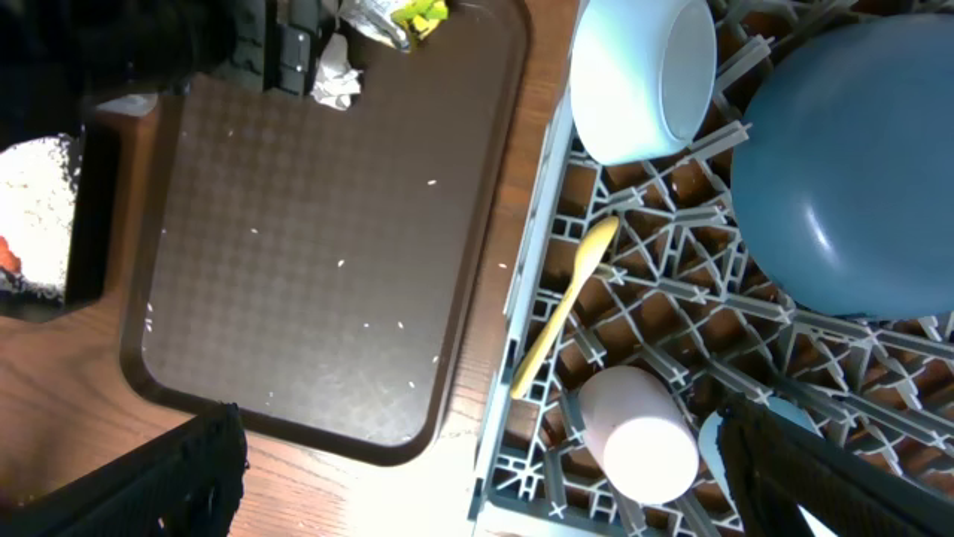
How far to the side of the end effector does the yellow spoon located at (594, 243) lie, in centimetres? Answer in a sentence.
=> That's 8.9cm to the right.
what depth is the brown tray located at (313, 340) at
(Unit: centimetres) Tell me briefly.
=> About 42.4cm.
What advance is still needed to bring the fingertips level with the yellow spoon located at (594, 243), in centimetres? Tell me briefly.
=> 26.4cm ahead.
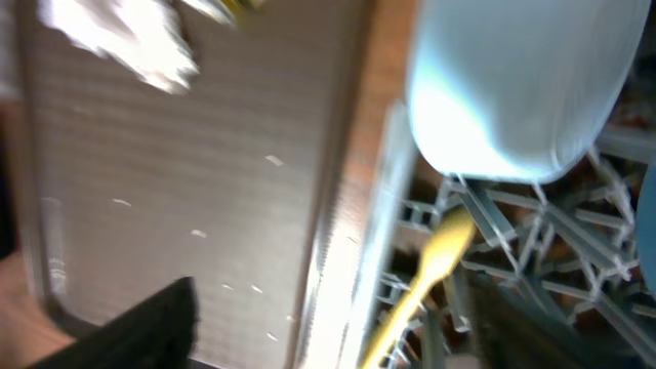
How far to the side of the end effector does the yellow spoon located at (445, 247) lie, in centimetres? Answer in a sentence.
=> That's 7.9cm to the right.
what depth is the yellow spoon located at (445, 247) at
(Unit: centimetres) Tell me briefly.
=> About 22.0cm.
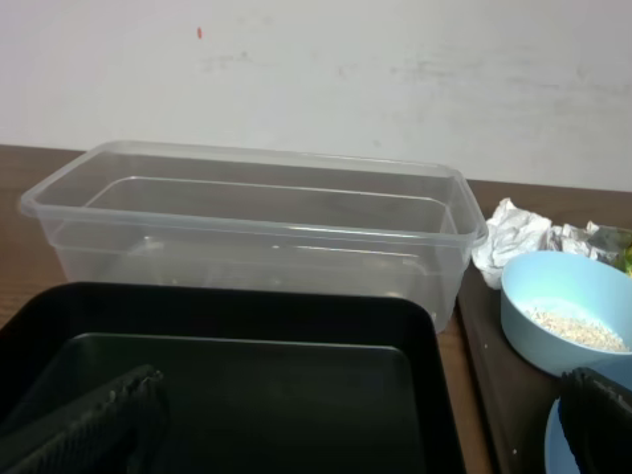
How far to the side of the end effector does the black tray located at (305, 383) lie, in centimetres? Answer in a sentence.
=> That's 3.9cm to the left.
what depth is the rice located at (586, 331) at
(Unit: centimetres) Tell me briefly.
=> About 34.2cm.
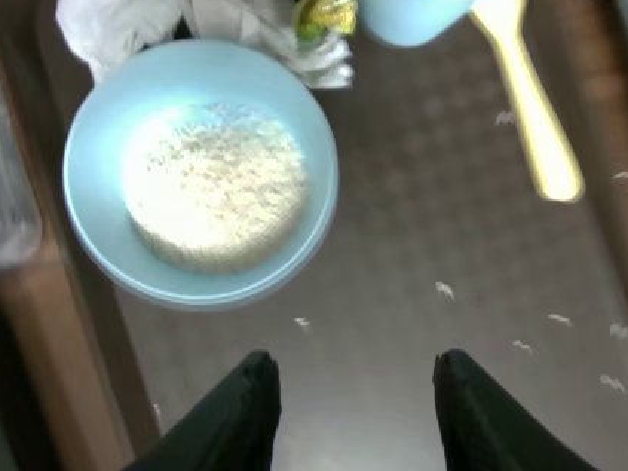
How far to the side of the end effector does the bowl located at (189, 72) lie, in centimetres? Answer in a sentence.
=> That's 7.7cm to the left.
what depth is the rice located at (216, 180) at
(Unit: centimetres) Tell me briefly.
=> About 25.3cm.
